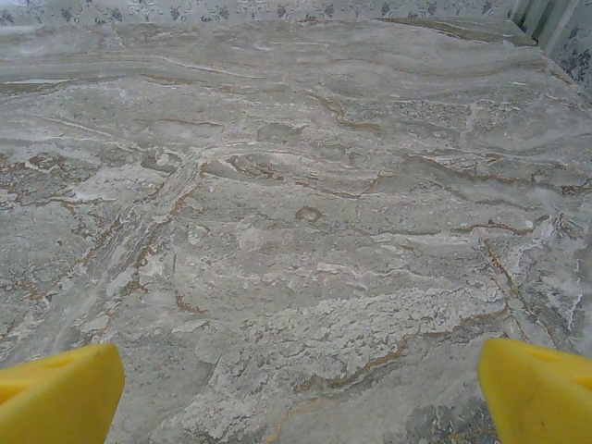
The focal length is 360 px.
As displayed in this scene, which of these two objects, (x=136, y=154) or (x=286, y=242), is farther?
(x=136, y=154)

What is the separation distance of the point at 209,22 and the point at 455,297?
34.2 centimetres

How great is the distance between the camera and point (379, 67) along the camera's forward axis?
0.303 metres

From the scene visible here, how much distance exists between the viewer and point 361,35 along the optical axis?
13.26 inches

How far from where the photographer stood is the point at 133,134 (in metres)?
0.251

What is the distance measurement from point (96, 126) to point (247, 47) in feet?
0.496

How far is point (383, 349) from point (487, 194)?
120 millimetres

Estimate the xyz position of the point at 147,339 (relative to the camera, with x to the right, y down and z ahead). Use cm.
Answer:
(-6.7, 5.2, 15.9)

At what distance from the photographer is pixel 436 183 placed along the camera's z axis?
221 mm

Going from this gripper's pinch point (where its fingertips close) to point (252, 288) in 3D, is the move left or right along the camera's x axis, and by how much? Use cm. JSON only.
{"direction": "left", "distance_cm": 2.3}

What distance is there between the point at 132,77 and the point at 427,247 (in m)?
0.269

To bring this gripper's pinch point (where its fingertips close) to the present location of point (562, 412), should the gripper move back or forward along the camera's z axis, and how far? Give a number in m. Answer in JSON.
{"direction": "back", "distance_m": 0.027}

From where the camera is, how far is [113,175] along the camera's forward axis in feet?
0.741

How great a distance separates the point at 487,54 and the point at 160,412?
357 mm

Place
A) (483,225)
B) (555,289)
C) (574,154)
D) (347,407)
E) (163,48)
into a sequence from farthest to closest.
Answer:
(163,48) → (574,154) → (483,225) → (555,289) → (347,407)

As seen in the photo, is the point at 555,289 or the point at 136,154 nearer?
the point at 555,289

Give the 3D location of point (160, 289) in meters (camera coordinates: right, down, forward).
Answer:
(-0.067, 0.033, 0.175)

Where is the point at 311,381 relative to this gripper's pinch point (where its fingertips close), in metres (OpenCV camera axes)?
(0.004, 0.030, 0.054)

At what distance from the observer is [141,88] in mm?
288

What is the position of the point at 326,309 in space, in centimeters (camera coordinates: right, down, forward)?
(1.4, 4.1, 16.8)

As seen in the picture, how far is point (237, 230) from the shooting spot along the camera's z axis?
0.198 meters

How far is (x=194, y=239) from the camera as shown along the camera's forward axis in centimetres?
19.4

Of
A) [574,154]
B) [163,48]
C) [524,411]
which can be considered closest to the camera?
[524,411]

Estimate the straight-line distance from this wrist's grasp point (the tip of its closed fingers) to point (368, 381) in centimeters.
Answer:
6.8

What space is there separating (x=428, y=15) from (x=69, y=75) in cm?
33.9

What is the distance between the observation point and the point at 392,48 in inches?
12.60

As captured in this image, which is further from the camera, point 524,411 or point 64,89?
point 64,89
